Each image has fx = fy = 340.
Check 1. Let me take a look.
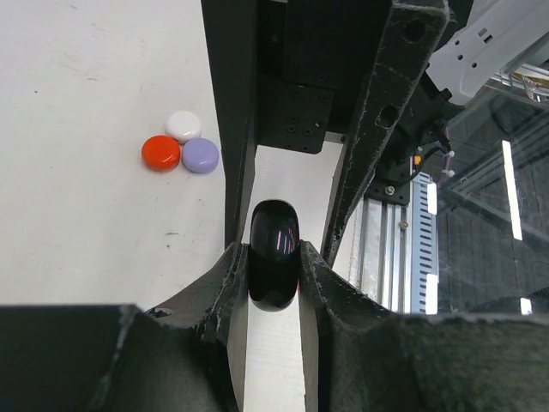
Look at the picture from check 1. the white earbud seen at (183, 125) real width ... 4.7 cm
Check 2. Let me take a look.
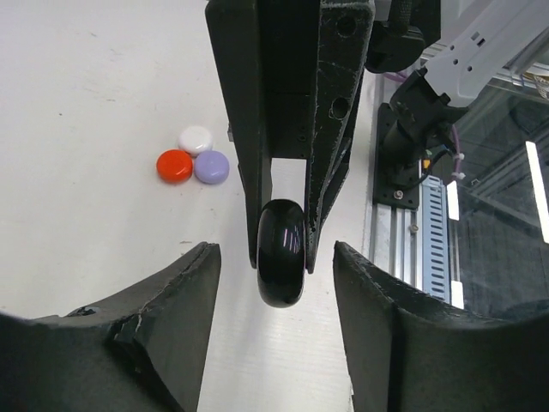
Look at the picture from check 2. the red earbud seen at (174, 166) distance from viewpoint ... 45.6 cm
